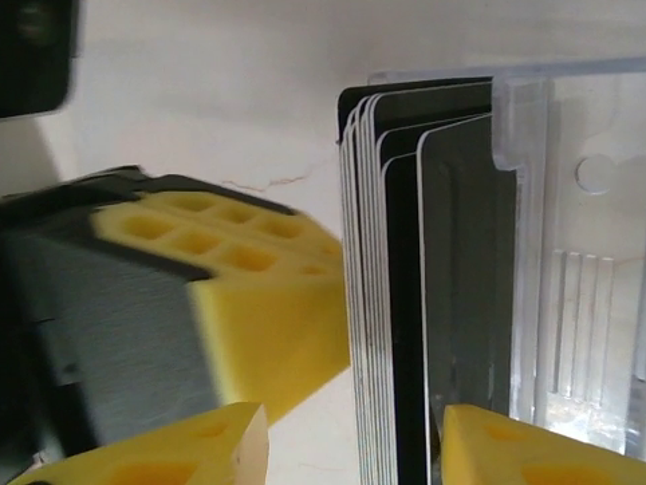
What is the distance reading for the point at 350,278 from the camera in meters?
0.097

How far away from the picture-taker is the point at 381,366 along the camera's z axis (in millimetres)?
99

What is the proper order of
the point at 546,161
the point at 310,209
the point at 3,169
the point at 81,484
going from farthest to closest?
the point at 310,209 > the point at 546,161 > the point at 3,169 > the point at 81,484

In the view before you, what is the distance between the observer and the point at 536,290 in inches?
6.72

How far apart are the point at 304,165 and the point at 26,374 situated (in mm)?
149

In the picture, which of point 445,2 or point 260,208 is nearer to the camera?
point 260,208

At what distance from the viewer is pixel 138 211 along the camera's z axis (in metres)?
0.115

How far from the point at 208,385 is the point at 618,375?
0.447ft

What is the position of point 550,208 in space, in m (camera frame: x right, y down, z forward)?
(0.072, -0.011, 0.164)

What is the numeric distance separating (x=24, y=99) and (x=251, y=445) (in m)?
0.088

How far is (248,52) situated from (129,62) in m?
0.111

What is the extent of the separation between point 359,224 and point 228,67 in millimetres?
192

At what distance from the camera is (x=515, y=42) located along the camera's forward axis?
0.521 feet

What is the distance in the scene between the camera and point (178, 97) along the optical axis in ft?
0.950

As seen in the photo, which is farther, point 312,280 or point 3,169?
point 3,169

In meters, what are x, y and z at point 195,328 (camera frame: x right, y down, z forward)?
(-0.022, 0.015, 0.092)

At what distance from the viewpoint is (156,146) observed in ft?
1.052

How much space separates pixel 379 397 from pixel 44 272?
68 millimetres

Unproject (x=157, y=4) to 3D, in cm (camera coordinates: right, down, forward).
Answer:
(-8.8, -12.6, 28.1)

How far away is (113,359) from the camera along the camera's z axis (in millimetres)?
101

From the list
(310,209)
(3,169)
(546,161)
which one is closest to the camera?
(3,169)

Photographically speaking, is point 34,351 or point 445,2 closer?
point 34,351

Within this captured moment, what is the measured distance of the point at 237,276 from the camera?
3.83 inches
